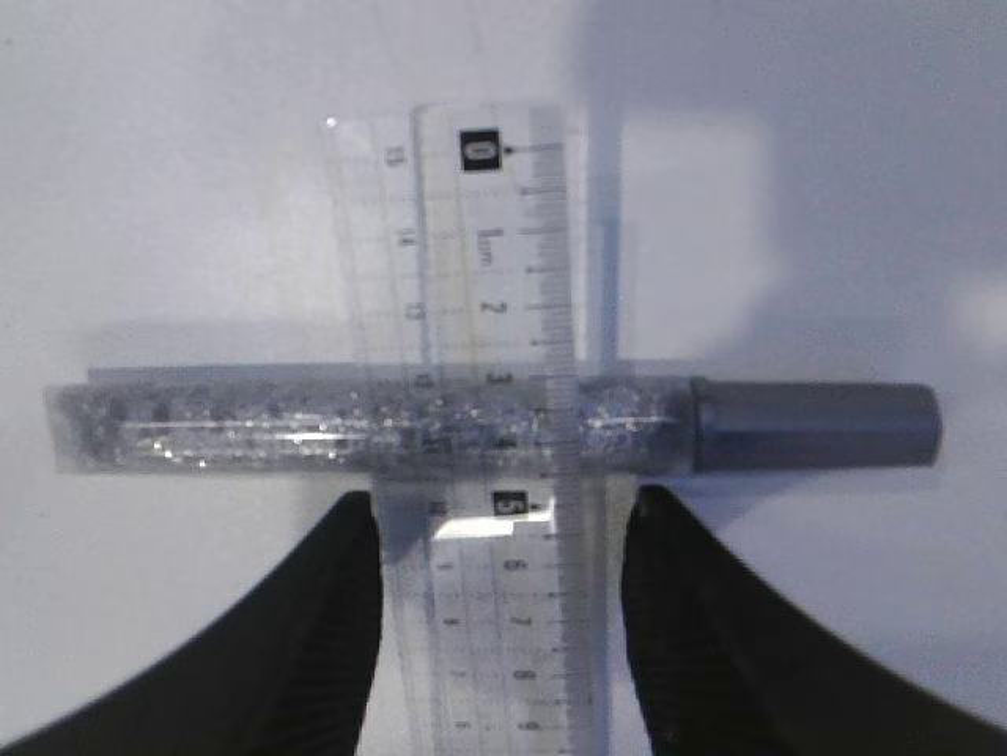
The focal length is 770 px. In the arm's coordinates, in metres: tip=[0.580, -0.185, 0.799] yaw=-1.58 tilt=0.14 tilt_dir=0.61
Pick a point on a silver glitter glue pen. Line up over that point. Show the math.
Silver glitter glue pen: pixel (362, 426)
Where the gripper would land: (499, 509)
Error right in the picture ≈ -0.021 m
Error up in the picture ≈ 0.014 m
Picture right, in the arm's axes = (cos(yaw), sin(yaw)) = (cos(-1.58), sin(-1.58)) = (-0.009, -1.000)
Picture up, in the arm's axes = (-sin(yaw), cos(yaw)) = (1.000, -0.009)
Move = error right × picture right + error up × picture up = -0.021 × (-0.009, -1.000) + 0.014 × (1.000, -0.009) = (0.014, 0.021) m
Target = tip + move = (0.580, -0.185) + (0.014, 0.021) = (0.594, -0.164) m
Distance to move = √(0.014² + 0.021²) = 0.025 m
Lined up before moving (within 0.02 m)? 0.025 ≥ 0.02, so no
